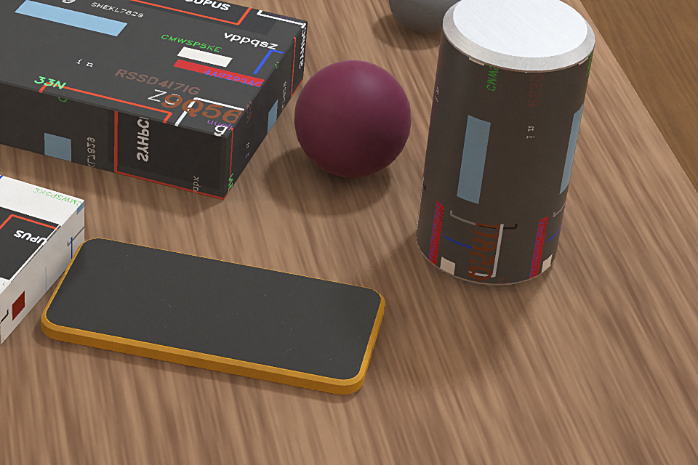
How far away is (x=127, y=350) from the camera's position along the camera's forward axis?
79.0 centimetres

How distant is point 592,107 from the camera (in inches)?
38.72

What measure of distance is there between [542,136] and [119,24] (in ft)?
0.824

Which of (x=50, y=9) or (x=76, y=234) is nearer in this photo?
(x=76, y=234)

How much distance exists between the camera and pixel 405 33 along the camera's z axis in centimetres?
102.9

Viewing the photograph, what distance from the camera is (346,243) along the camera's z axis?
86.9cm

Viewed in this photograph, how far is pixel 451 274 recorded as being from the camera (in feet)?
2.785

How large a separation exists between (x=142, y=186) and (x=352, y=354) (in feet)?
0.525

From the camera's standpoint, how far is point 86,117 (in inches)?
34.85

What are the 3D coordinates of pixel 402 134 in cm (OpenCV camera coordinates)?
(2.5, -4.7, 88.9)

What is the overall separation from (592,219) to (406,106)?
0.105 metres

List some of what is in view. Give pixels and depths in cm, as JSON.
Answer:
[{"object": "phone", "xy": [216, 315], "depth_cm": 80.6}]

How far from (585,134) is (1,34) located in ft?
0.983

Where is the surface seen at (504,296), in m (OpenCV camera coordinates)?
(0.071, 0.029, 0.846)

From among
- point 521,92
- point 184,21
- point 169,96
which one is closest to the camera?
point 521,92

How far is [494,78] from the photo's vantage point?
30.84 inches

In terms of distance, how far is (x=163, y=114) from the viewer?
34.55 inches

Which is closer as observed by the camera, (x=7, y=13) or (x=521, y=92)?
(x=521, y=92)
